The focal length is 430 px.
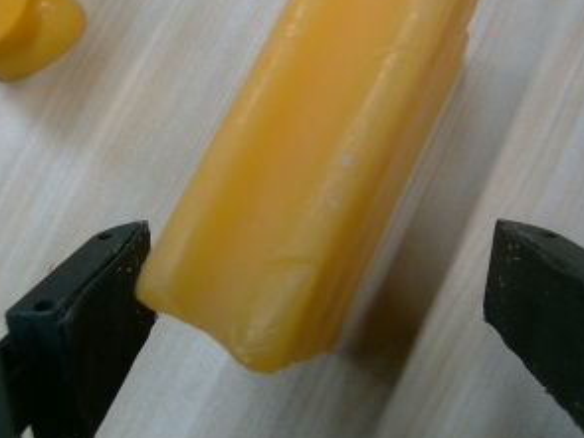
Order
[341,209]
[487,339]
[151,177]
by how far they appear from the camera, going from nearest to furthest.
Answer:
[341,209]
[487,339]
[151,177]

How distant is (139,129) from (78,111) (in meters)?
0.03

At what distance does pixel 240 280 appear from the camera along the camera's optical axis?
0.08 meters

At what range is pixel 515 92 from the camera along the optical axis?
13.6 cm

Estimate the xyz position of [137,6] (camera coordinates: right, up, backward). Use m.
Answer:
(-0.065, 0.089, -0.178)

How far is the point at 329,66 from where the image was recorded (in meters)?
0.08

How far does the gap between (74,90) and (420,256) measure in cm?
14.9

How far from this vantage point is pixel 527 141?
0.431ft

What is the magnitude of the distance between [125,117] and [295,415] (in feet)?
0.40

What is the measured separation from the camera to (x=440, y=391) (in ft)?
0.39

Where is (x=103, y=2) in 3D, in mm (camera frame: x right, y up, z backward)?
(-81, 93, -182)

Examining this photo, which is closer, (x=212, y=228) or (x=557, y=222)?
(x=212, y=228)

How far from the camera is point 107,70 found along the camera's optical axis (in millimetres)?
172

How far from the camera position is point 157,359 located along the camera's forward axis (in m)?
0.14

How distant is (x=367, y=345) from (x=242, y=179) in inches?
2.73

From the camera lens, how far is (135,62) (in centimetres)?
17.0

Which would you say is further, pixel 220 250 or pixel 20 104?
pixel 20 104
